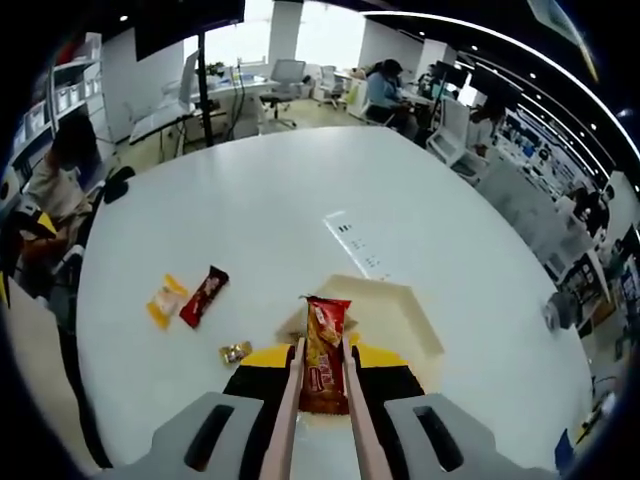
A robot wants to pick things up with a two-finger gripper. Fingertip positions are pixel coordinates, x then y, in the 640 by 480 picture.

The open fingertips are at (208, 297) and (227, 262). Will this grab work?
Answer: No

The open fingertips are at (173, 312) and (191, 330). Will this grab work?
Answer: No

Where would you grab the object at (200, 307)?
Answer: [[200, 277], [211, 314]]

